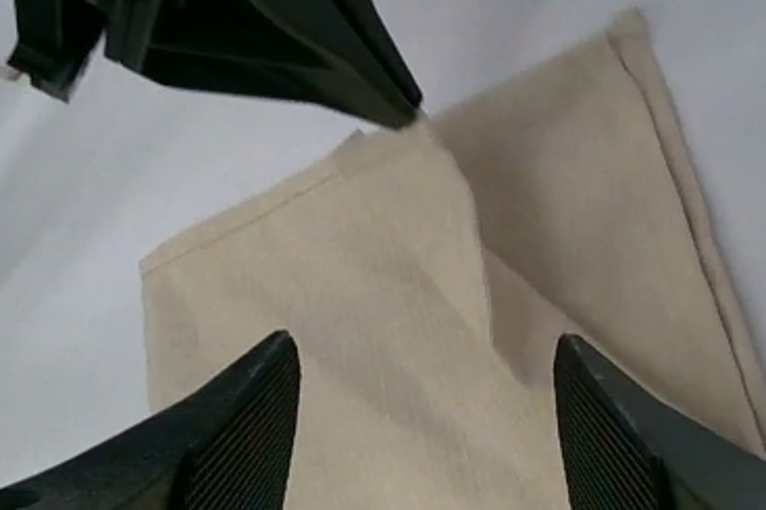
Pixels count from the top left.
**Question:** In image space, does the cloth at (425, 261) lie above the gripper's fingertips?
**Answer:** Yes.

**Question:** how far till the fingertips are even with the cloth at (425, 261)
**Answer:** The cloth is 11 cm ahead.

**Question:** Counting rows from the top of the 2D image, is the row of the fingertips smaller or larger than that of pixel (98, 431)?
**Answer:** The row number is smaller for the fingertips.

